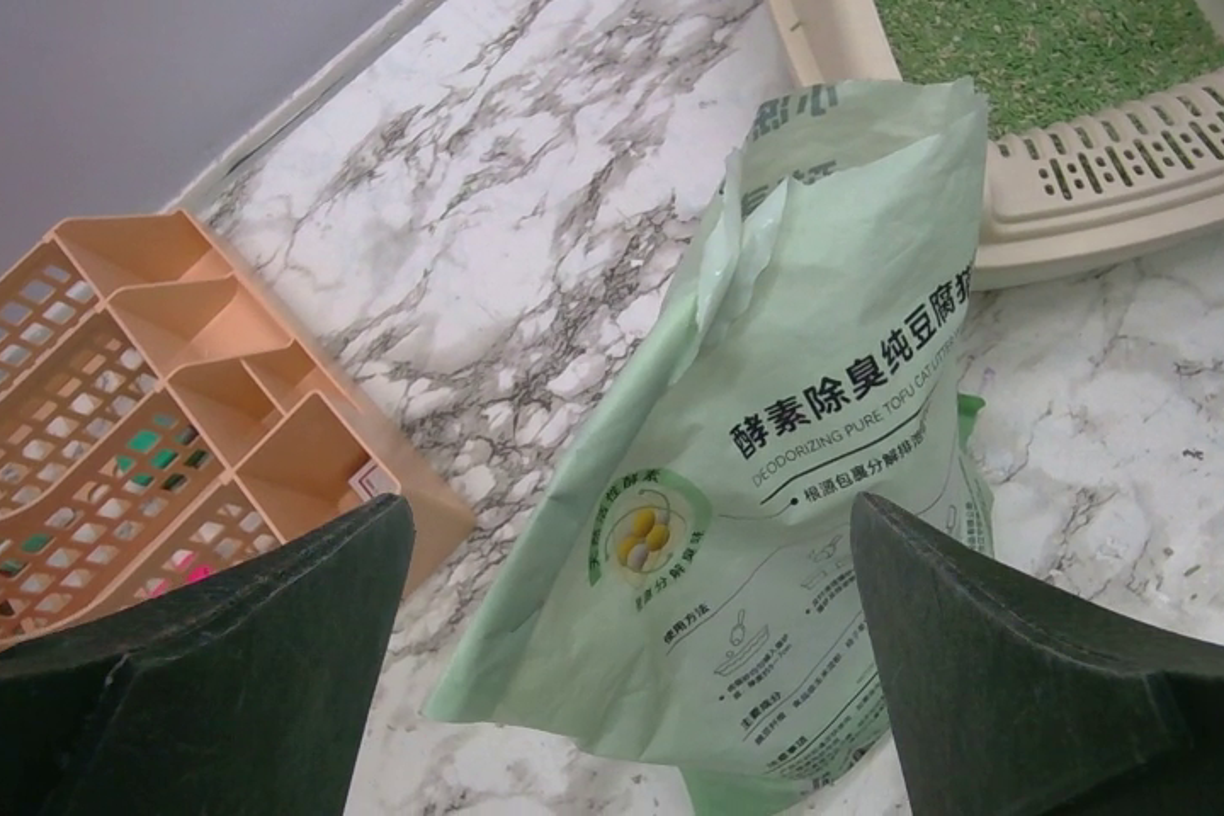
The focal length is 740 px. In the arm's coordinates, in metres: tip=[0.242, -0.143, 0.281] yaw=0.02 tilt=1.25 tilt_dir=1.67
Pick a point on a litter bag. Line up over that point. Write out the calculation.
Litter bag: pixel (665, 641)
Where the gripper would land: (707, 585)
Error right in the picture ≈ -0.015 m
Error up in the picture ≈ -0.017 m
Picture right, in the arm's axes = (cos(yaw), sin(yaw)) = (cos(0.02), sin(0.02)) = (1.000, 0.020)
Picture up, in the arm's axes = (-sin(yaw), cos(yaw)) = (-0.020, 1.000)
Move = error right · picture right + error up · picture up = -0.015 · (1.000, 0.020) + (-0.017) · (-0.020, 1.000) = (-0.015, -0.017) m
Goal = tip + move = (0.242, -0.143) + (-0.015, -0.017) = (0.227, -0.160) m
Length of the move = √((-0.015)² + (-0.017)²) = 0.023 m
Lined up to begin with (within 0.02 m)? 0.023 ≥ 0.02, so no
